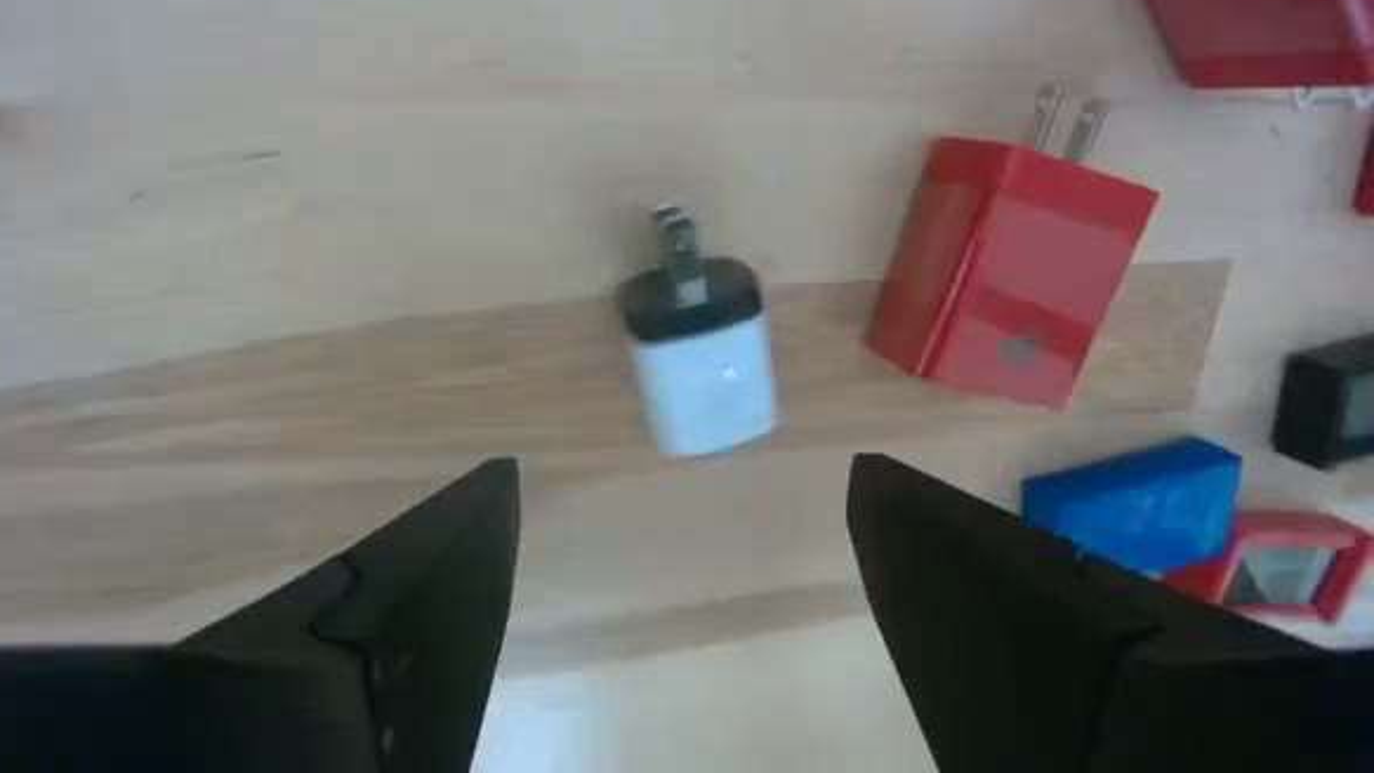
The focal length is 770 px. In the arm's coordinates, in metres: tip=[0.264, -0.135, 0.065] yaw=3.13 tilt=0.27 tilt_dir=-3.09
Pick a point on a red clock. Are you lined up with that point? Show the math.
Red clock: pixel (1287, 571)
Going straight down, the gripper lands at: (577, 329)
Offset right in the picture ≈ 0.233 m
Offset up in the picture ≈ -0.096 m
Picture right, in the arm's axes = (cos(yaw), sin(yaw)) = (cos(3.13), sin(3.13)) = (-1.000, 0.012)
Picture up, in the arm's axes = (-sin(yaw), cos(yaw)) = (-0.012, -1.000)
Move = offset right × picture right + offset up × picture up = 0.233 × (-1.000, 0.012) + (-0.096) × (-0.012, -1.000) = (-0.232, 0.099) m
Goal = tip + move = (0.264, -0.135) + (-0.232, 0.099) = (0.032, -0.036) m
Distance to move = √((-0.232)² + 0.099²) = 0.252 m
Lined up (within 0.02 m)? 0.252 ≥ 0.02, so no
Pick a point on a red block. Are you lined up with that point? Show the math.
Red block: pixel (1026, 222)
Going straight down, the gripper lands at: (577, 329)
Offset right in the picture ≈ 0.096 m
Offset up in the picture ≈ 0.027 m
Picture right, in the arm's axes = (cos(yaw), sin(yaw)) = (cos(3.13), sin(3.13)) = (-1.000, 0.012)
Picture up, in the arm's axes = (-sin(yaw), cos(yaw)) = (-0.012, -1.000)
Move = offset right × picture right + offset up × picture up = 0.096 × (-1.000, 0.012) + 0.027 × (-0.012, -1.000) = (-0.096, -0.026) m
Goal = tip + move = (0.264, -0.135) + (-0.096, -0.026) = (0.168, -0.161) m
Distance to move = √((-0.096)² + (-0.026)²) = 0.099 m
Lined up (within 0.02 m)? 0.099 ≥ 0.02, so no
